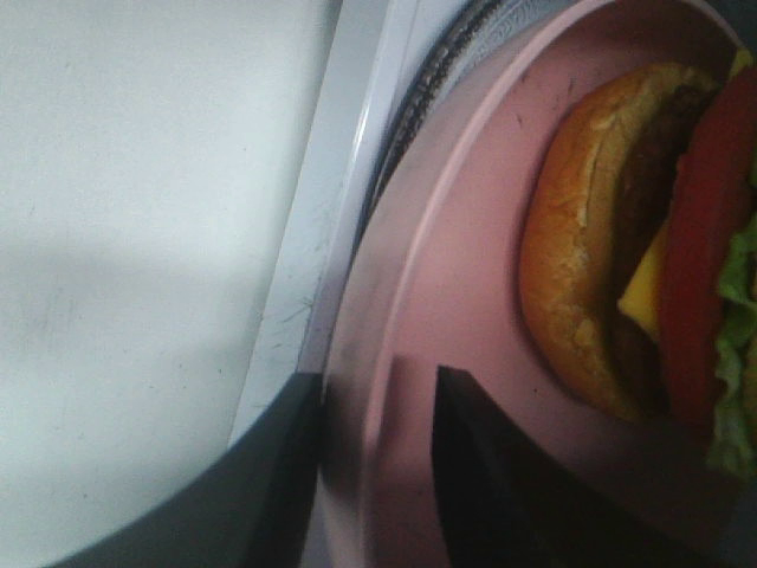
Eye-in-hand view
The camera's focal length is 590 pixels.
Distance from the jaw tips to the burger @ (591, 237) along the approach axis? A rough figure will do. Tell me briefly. Roughly 2 inches.
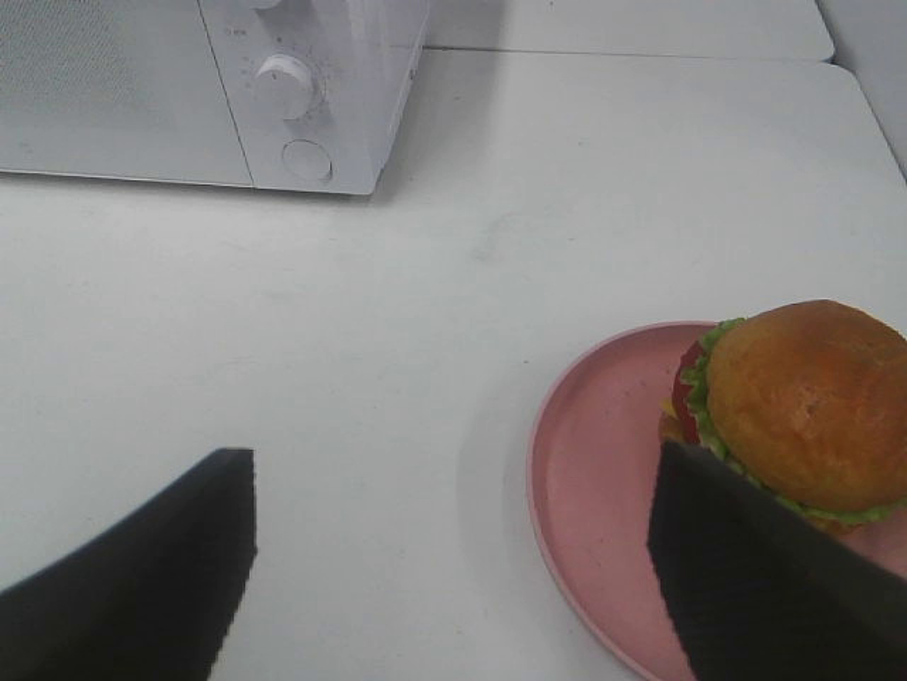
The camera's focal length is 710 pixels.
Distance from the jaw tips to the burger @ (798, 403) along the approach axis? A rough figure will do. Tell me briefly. Roughly 7 inches.
